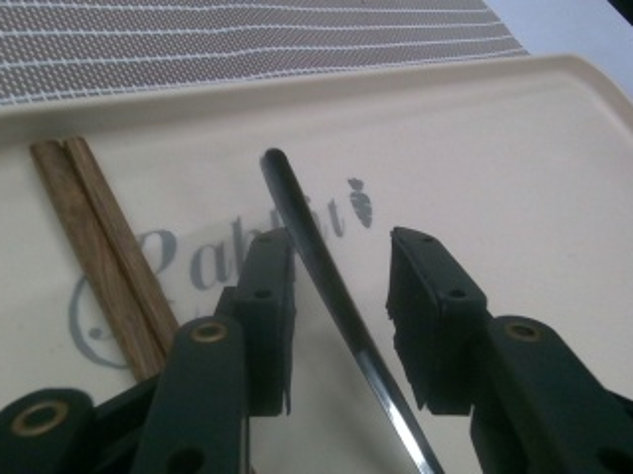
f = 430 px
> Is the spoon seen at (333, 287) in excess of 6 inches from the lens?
Nope.
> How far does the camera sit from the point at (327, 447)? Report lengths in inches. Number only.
4.2
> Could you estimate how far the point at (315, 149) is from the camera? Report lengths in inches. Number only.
6.1
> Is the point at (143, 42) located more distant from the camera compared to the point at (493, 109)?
Nope.
